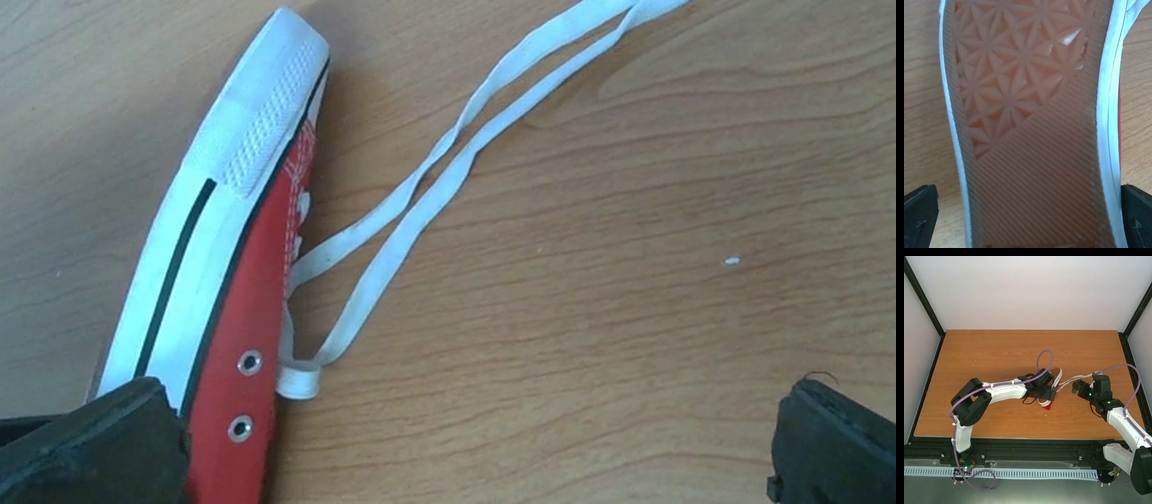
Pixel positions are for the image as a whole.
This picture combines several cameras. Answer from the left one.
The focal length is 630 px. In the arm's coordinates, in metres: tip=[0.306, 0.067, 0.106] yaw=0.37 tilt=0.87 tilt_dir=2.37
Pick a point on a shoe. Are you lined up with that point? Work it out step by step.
Shoe: pixel (252, 336)
Spot straight below the gripper: (627, 406)
Gap right in the picture ≈ -0.106 m
Gap up in the picture ≈ 0.020 m
Picture right, in the arm's axes = (cos(yaw), sin(yaw)) = (cos(0.37), sin(0.37)) = (0.932, 0.362)
Picture up, in the arm's axes = (-sin(yaw), cos(yaw)) = (-0.362, 0.932)
Move = gap right × picture right + gap up × picture up = -0.106 × (0.932, 0.362) + 0.020 × (-0.362, 0.932) = (-0.106, -0.020) m
New position = tip + move = (0.306, 0.067) + (-0.106, -0.020) = (0.200, 0.047) m
Length of the move = √((-0.106)² + (-0.020)²) = 0.108 m
Lined up (within 0.02 m)? 0.108 ≥ 0.02, so no
